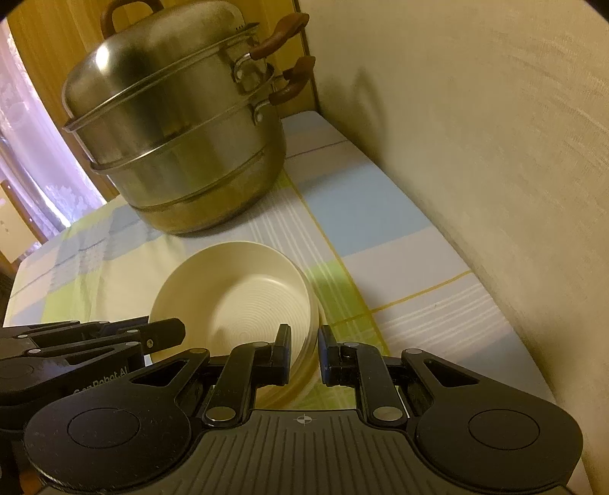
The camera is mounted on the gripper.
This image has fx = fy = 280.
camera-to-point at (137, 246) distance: 402 millimetres
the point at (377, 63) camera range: 277 millimetres
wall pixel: (475, 152)
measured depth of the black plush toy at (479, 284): Black plush toy not visible
